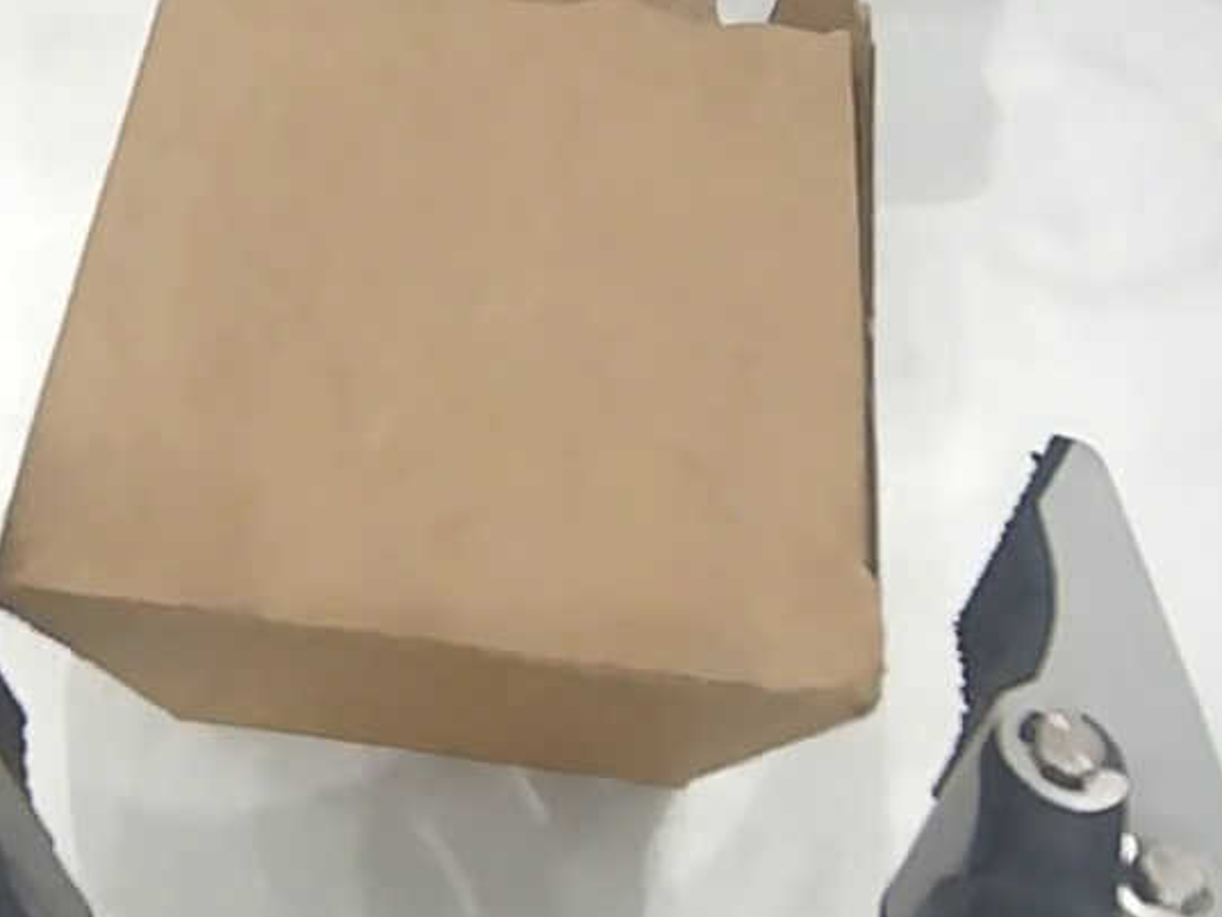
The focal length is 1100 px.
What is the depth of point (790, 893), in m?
0.17
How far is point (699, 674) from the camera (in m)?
0.10
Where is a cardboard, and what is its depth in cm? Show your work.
Position in the image: (458, 399)
Edge pixels: (89, 240), (871, 363)
Size in the image = sqrt((871 - 89)^2 + (363 - 240)^2) = 792 px
Real size: about 8.0 cm
Depth = focal length * real size / size in the image = 1100 * 8.0 / 792 = 11.1 cm
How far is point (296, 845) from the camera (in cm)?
16.5
